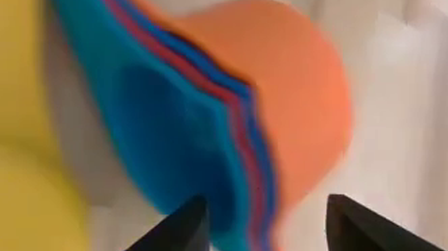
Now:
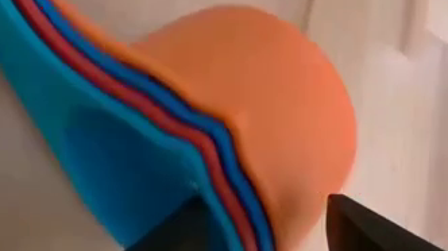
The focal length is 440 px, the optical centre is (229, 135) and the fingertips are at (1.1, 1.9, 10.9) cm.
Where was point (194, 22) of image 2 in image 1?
[229, 8]
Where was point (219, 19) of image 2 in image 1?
[248, 8]
